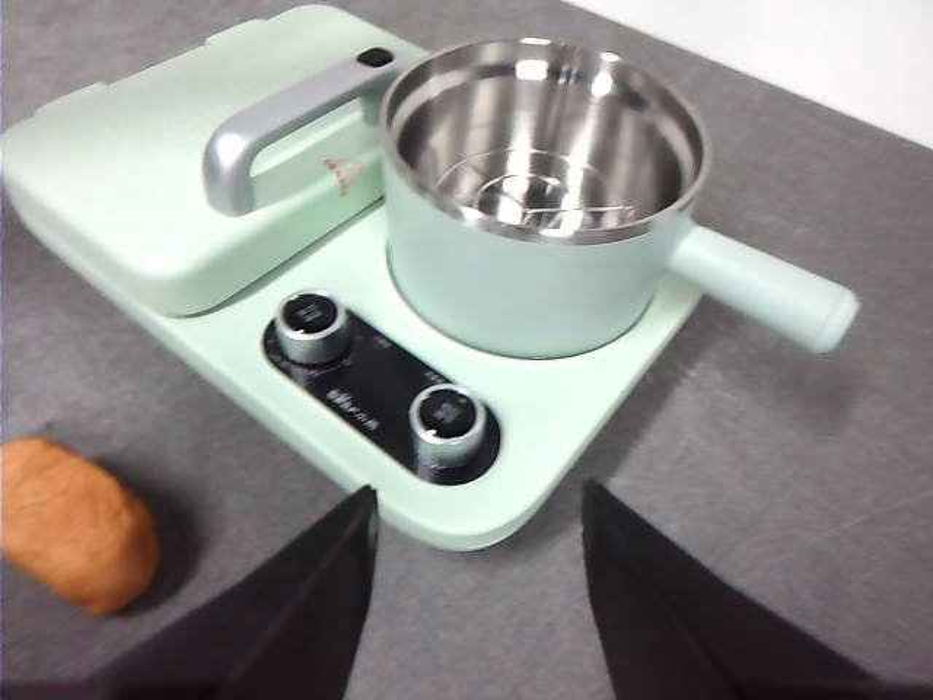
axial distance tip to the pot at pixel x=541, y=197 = 26.6 centimetres
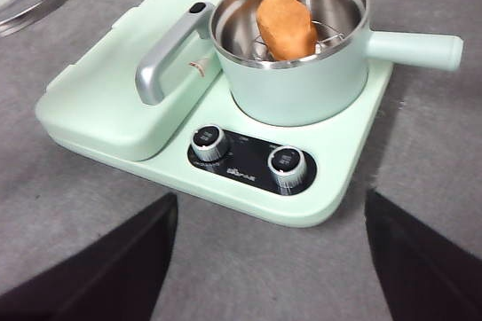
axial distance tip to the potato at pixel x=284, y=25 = 28.5 centimetres
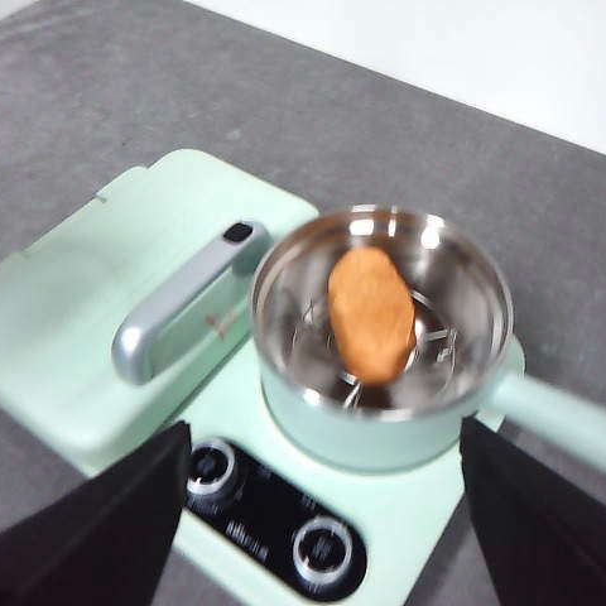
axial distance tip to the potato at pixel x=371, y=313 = 20.8 centimetres
